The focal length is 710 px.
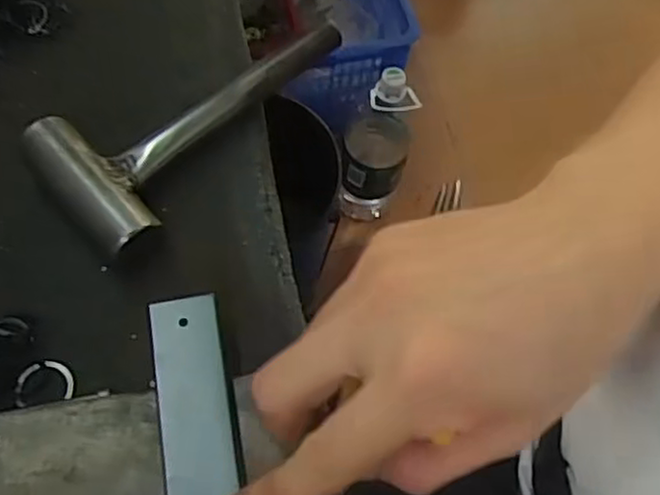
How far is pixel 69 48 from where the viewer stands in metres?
0.391

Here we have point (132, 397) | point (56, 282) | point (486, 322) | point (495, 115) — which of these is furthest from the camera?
point (495, 115)

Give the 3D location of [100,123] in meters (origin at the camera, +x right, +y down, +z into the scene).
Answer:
(-0.121, -0.065, 0.371)

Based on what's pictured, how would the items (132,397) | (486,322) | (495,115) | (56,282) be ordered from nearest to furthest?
(486,322) → (132,397) → (56,282) → (495,115)

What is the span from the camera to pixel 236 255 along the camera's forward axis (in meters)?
0.341

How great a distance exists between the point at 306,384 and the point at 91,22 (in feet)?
0.879

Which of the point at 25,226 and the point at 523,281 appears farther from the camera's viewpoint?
the point at 25,226

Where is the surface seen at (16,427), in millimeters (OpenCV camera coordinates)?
(-127, 73, 287)

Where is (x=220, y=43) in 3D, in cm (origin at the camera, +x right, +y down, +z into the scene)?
(-6.2, -11.5, 40.0)

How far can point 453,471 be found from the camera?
0.811 feet

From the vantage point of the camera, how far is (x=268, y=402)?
248 millimetres

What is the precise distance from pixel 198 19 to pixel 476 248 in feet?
0.814

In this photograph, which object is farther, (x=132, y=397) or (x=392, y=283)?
(x=132, y=397)

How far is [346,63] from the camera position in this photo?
1019 millimetres

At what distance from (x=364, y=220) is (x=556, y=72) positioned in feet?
1.620

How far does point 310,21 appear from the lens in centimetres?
132.5

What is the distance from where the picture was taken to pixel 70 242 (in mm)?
347

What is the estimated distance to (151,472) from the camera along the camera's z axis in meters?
0.282

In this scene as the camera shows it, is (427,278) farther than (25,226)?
No

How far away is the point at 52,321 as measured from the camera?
32.7 cm

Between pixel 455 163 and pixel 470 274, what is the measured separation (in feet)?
3.326

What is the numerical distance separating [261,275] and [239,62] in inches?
5.08

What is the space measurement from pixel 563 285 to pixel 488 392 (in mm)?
42
